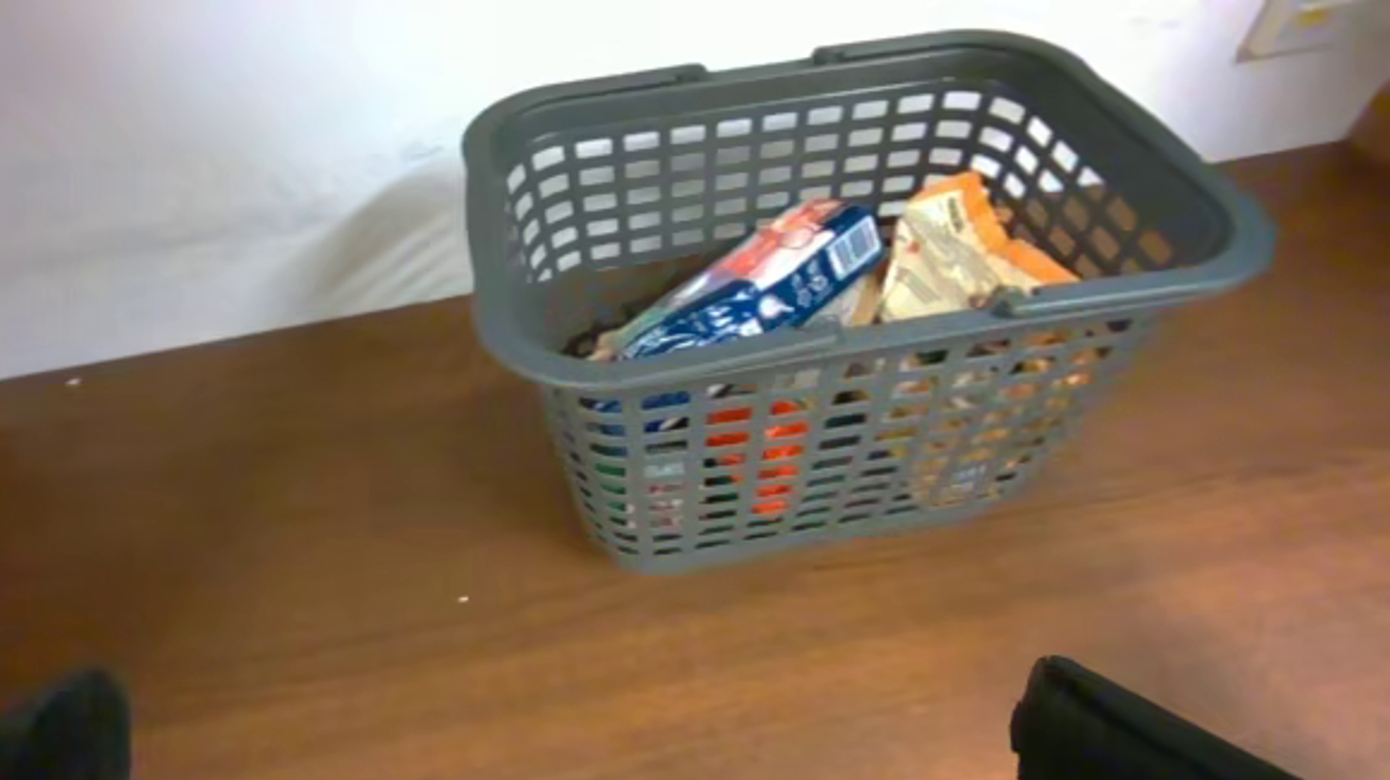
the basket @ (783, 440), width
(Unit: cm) 42.2 centimetres
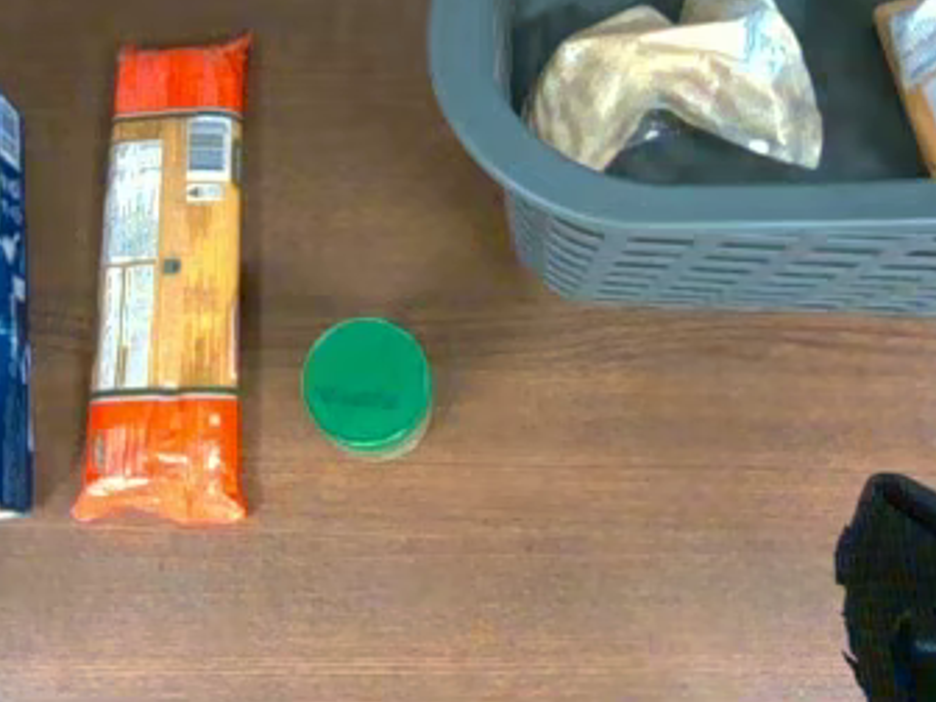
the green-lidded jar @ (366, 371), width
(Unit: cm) 6.4 centimetres
